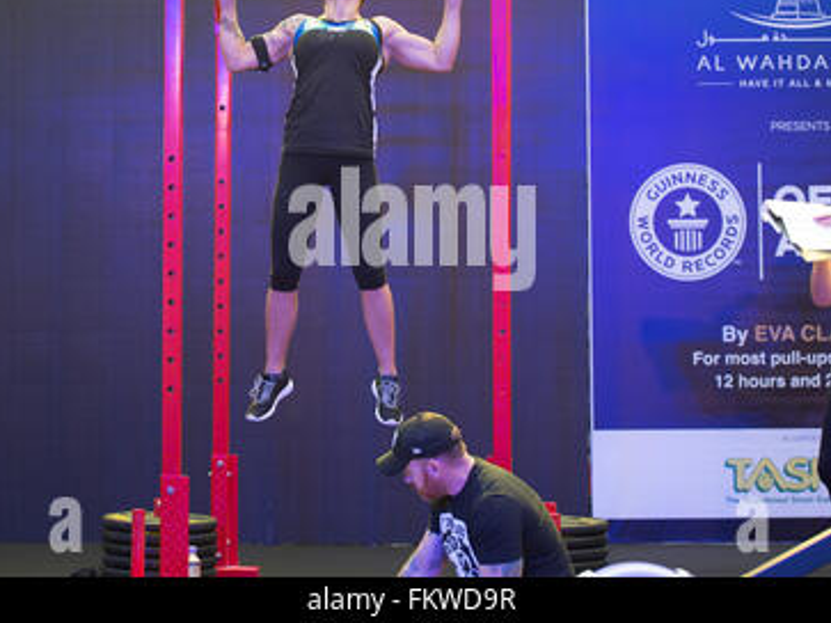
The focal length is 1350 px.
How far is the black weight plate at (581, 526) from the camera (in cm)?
504.9
